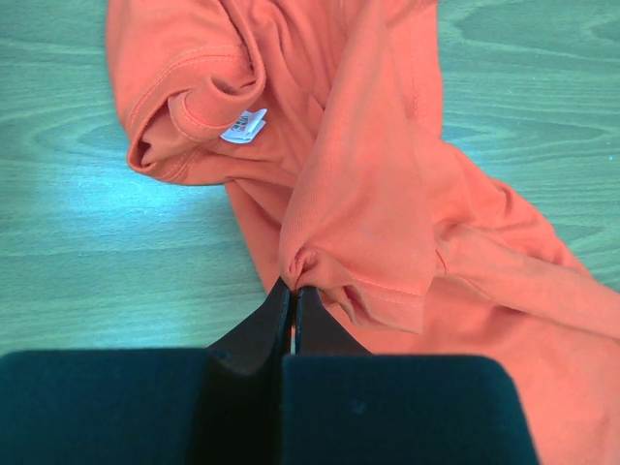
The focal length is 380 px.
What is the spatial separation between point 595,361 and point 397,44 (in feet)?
0.902

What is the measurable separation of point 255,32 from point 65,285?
18.5 cm

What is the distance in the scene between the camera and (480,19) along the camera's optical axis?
254 mm

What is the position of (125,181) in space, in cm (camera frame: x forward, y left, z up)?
(22.2, 11.0, 3.3)

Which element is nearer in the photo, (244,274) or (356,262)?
(356,262)

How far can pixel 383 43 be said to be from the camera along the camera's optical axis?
0.196m

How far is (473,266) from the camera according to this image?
229 mm

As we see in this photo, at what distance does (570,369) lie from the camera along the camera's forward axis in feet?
0.918

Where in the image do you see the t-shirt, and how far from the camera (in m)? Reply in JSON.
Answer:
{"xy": [387, 194], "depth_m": 0.175}

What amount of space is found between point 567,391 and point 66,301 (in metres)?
0.349

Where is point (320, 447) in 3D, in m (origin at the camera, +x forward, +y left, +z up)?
(0.029, -0.001, -0.016)

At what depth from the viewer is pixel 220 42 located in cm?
20.5

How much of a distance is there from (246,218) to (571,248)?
24.1 centimetres

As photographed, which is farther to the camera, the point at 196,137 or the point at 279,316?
the point at 196,137

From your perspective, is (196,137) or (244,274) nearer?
(196,137)

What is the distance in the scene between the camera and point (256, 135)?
221mm

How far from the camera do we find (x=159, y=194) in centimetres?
22.6

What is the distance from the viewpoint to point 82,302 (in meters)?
0.223

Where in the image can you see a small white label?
[242,125]
